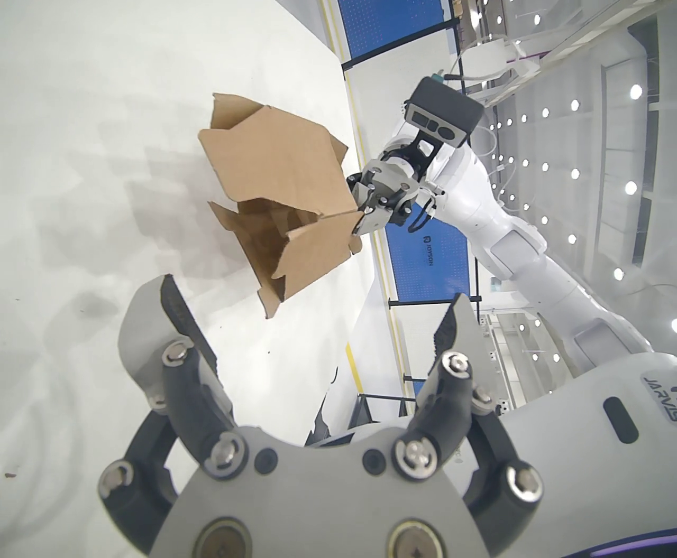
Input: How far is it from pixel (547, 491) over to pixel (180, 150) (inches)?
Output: around 22.0 inches
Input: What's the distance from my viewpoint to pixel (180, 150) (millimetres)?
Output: around 200 millimetres
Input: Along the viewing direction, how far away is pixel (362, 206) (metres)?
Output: around 0.259 metres
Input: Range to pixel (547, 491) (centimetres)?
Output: around 29.1 centimetres
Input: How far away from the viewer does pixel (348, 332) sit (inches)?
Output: around 22.1 inches
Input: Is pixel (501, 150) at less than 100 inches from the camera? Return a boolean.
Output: false
